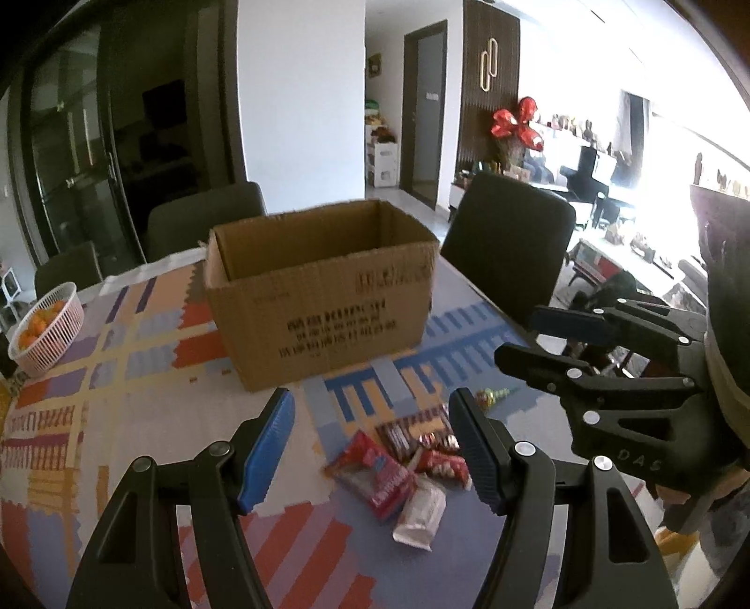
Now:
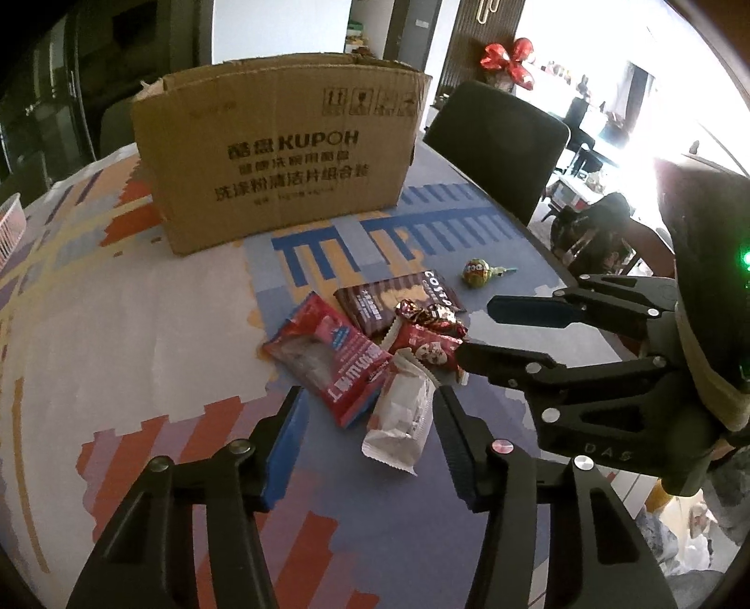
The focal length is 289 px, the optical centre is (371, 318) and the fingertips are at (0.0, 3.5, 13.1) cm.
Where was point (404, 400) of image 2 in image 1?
[421, 506]
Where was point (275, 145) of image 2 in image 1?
[323, 318]
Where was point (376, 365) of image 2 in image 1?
[404, 481]
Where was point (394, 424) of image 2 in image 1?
[414, 520]
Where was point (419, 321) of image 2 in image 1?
[436, 448]
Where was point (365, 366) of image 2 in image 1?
[397, 483]
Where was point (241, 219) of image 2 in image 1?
[299, 366]
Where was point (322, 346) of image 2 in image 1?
[367, 470]
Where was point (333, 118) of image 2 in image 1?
[364, 294]
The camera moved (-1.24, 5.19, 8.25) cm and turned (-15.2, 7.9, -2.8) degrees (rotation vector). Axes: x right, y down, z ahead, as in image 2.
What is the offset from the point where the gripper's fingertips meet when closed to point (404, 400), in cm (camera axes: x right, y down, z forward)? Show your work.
Match in image 1: (421, 506)
Lens distortion: too large to triangulate
Depth ≈ 14.2 cm
Right of the camera = (x − centre x) × depth / focal length = (404 − 371) × 14.2 / 289 = 1.6 cm
Down from the camera = (y − centre y) × depth / focal length = (400 − 318) × 14.2 / 289 = 4.0 cm
Offset = (right, down, depth) − fingertips = (1.6, 4.0, 14.2) − (0.0, 3.5, 13.1) = (1.6, 0.5, 1.1) cm
Between the fingers? maybe
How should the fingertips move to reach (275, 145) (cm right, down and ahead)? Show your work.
Match in image 1: (323, 318)
Lens distortion: too large to triangulate
Depth ≈ 17.4 cm
Right of the camera ≈ -6.9 cm
Down from the camera ≈ -12.6 cm
Offset = (right, down, depth) − fingertips = (-6.9, -12.6, 17.4) − (0.0, 3.5, 13.1) = (-6.9, -16.1, 4.3) cm
Between the fingers? no
